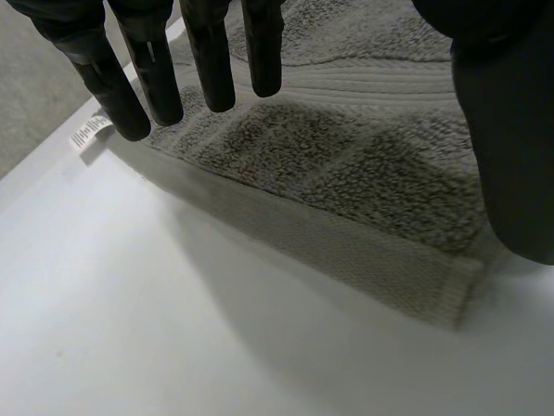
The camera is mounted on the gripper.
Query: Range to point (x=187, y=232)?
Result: Looks like 0.176 meters.
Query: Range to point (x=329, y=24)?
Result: Looks like 0.220 meters.
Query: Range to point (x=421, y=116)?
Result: Looks like 0.140 meters.
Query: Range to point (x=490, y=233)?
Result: Looks like 0.100 meters.
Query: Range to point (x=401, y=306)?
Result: Looks like 0.101 meters.
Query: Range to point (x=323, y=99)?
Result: Looks like 0.180 meters.
